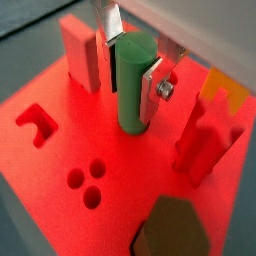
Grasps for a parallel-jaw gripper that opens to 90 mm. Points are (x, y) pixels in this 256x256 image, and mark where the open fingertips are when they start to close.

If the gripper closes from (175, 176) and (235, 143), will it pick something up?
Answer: Yes

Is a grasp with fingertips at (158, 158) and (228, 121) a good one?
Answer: Yes

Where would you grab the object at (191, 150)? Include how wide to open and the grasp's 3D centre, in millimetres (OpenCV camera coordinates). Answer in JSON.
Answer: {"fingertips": [[172, 120], [232, 176]], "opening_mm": 56, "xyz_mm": [62, 11, 129]}

